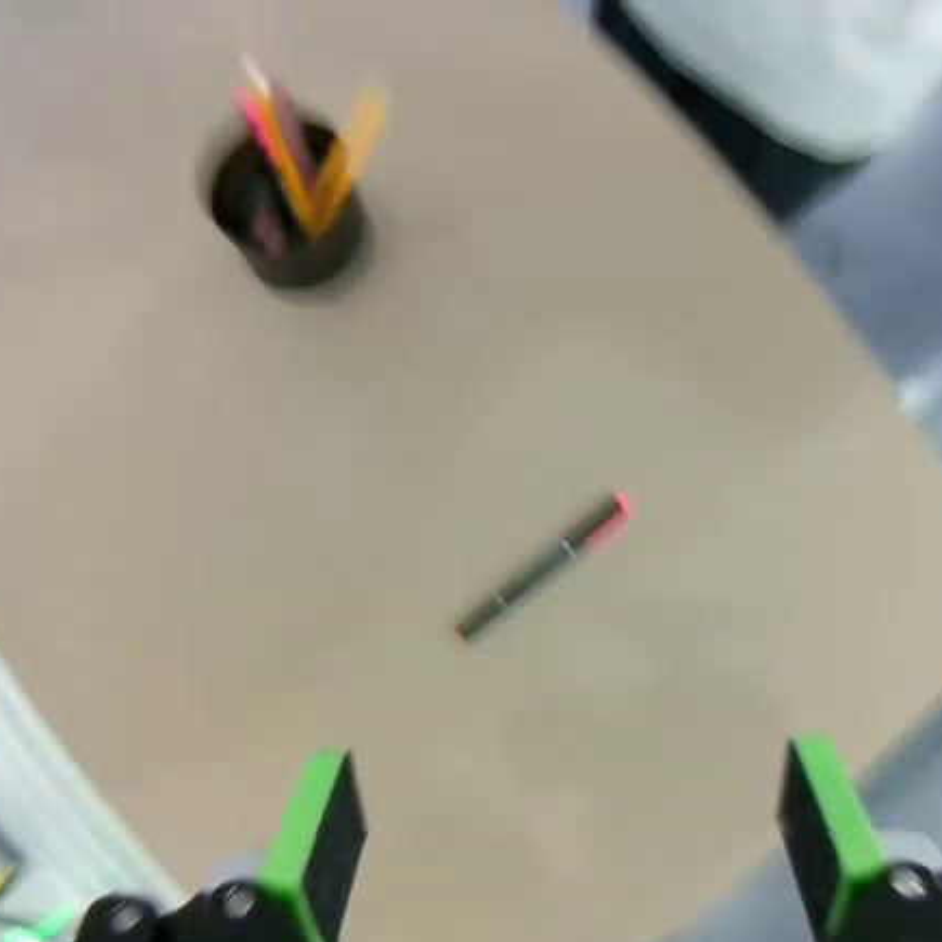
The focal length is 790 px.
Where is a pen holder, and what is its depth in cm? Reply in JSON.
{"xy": [243, 195], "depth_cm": 39.8}
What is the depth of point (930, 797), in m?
1.53
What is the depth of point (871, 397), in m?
0.51
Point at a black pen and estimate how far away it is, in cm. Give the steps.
Location: (609, 518)
Opposite edges: (460, 638), (629, 499)
Apparent size = √((629 − 460)² + (638 − 499)²) = 219 px
Real size ≈ 13.4 cm
Depth = focal length × real size / apparent size = 790 × 13.4 / 219 = 48.3 cm
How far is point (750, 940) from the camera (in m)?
1.50
